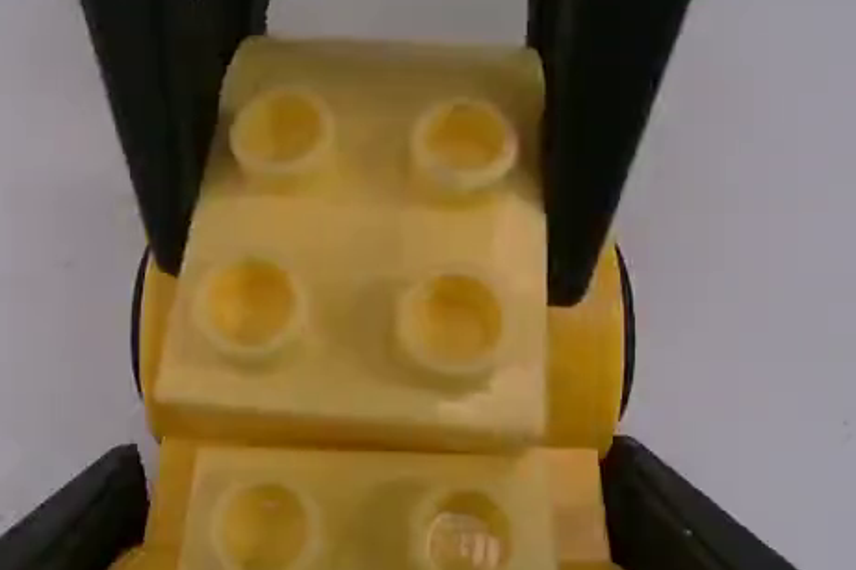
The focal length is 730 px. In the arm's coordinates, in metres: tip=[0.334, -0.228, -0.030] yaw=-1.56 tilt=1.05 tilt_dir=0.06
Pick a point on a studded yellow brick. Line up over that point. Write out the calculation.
Studded yellow brick: at (353, 244)
Where the gripper would land: (372, 483)
Gap right in the image ~ 0.002 m
Gap up in the image ~ 0.011 m
Image right, in the arm's axes = (cos(yaw), sin(yaw)) = (cos(-1.56), sin(-1.56)) = (0.011, -1.000)
Image up, in the arm's axes = (-sin(yaw), cos(yaw)) = (1.000, 0.011)
Move = gap right * image right + gap up * image up = 0.002 * (0.011, -1.000) + 0.011 * (1.000, 0.011) = (0.011, -0.002) m
Goal = tip + move = (0.334, -0.228) + (0.011, -0.002) = (0.345, -0.230) m
Length of the move = sqrt(0.011**2 + (-0.002)**2) = 0.011 m
Already lined up (within 0.02 m)? 0.011 < 0.02, so yes
